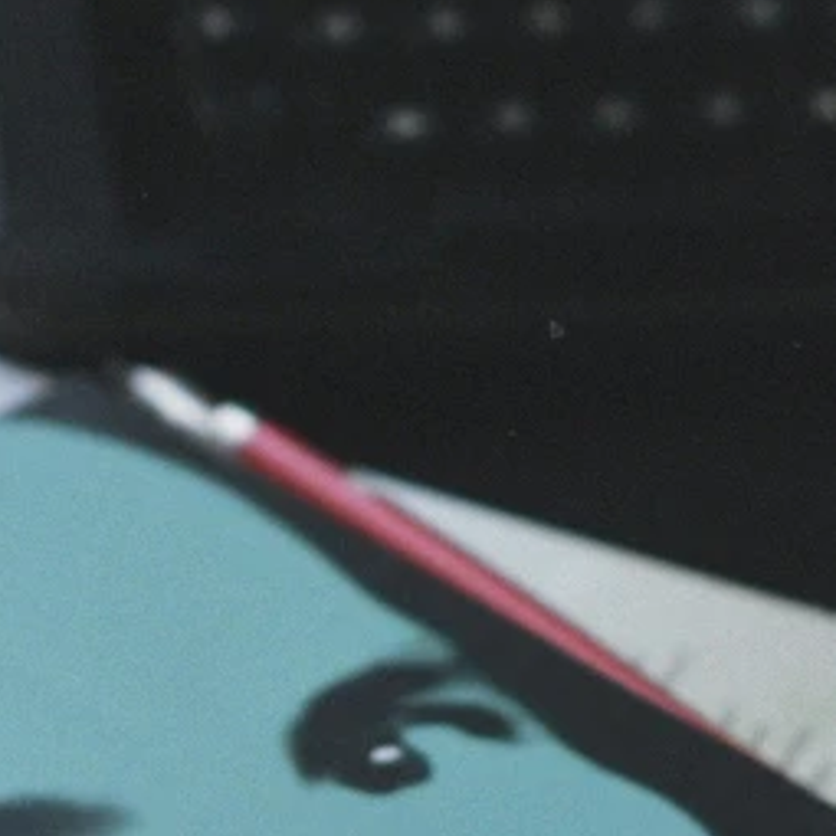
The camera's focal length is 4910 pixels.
**Looking at this photo, what's the depth of the red pen? Roughly is fine. Use a full sentence.**
The depth of the red pen is 78 centimetres.

**Distance from camera to the point at (716, 332): does it exceed 30 centimetres?**
Yes.

**The point at (811, 365) is how far from the camera? Roughly is fine. Use a full sentence.**
The distance between the lens and the point at (811, 365) is 83 centimetres.

**200 centimetres — is the point at (578, 181) closer than that to the camera?**
Yes.

**need distance the point at (811, 365) to the red pen located at (378, 519)
Roughly is fine. Use a full sentence.**
The straight-line distance between the point at (811, 365) and the red pen located at (378, 519) is 10 centimetres.

